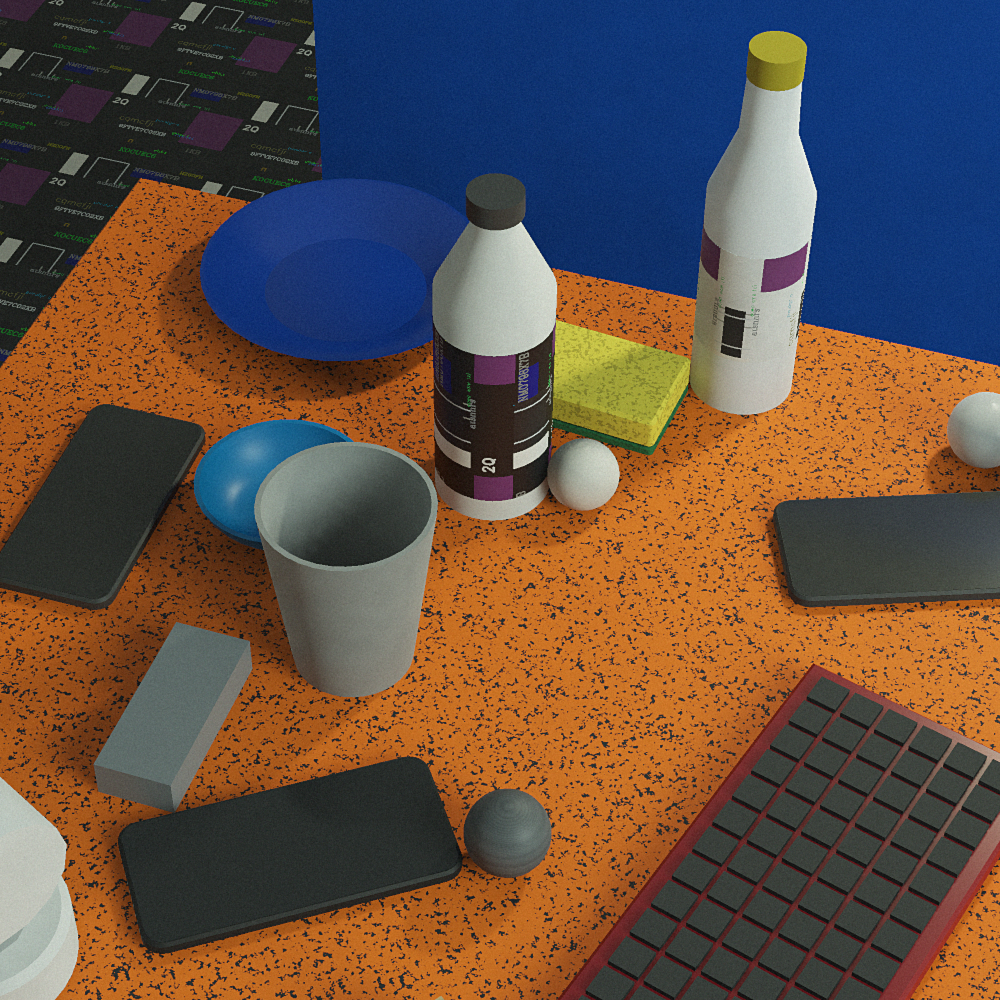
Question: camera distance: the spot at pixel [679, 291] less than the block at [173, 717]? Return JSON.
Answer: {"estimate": false}

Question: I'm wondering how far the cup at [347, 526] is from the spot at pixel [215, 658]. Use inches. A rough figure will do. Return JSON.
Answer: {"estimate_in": 4}

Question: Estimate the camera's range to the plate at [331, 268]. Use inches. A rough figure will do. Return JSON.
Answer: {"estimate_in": 56}

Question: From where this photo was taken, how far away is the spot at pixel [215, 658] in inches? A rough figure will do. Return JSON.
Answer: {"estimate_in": 46}

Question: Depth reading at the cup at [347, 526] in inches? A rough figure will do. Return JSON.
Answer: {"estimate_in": 47}

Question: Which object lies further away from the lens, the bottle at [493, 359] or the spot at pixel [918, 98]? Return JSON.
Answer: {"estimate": "spot at pixel [918, 98]"}

